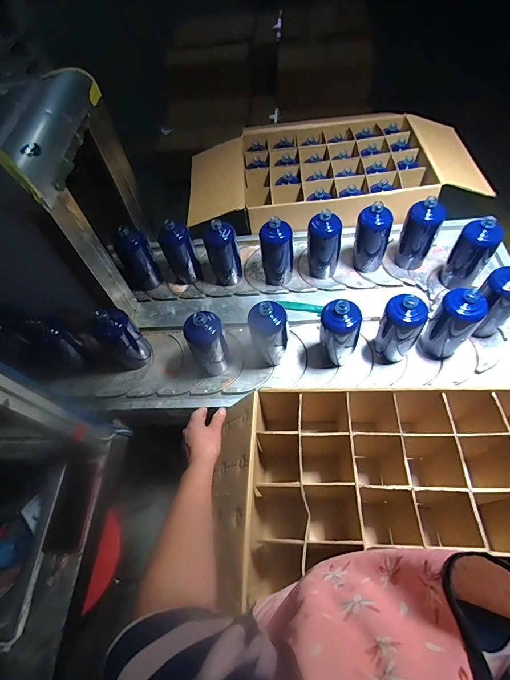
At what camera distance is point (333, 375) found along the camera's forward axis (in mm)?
790

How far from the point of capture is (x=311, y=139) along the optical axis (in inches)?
43.48

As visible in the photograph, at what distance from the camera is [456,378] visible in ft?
2.457

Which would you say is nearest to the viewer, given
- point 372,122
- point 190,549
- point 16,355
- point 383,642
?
point 383,642

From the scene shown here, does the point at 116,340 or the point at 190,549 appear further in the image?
the point at 116,340

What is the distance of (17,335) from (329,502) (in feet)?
2.580

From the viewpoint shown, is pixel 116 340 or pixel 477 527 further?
pixel 116 340

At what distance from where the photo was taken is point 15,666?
588 millimetres

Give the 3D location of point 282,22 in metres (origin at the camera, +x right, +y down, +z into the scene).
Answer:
(0.177, -2.029, 2.201)

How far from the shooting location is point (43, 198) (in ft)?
1.885

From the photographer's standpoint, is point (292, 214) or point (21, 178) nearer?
point (21, 178)

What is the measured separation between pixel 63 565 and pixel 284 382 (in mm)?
564

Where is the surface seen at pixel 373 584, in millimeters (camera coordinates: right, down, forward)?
(88, 182, 256)

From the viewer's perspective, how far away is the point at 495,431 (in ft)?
1.945

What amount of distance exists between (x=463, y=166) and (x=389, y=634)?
1154mm

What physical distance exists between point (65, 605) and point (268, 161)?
1.189m

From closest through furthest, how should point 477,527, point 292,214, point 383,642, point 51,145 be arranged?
point 383,642
point 477,527
point 51,145
point 292,214

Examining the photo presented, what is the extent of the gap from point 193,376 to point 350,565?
57.6 cm

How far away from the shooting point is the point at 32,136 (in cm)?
61.0

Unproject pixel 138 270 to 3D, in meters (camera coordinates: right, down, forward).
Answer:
(-0.311, -0.186, 0.923)

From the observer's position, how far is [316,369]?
2.601 ft

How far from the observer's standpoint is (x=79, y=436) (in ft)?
2.155

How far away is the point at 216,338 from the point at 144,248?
344 millimetres
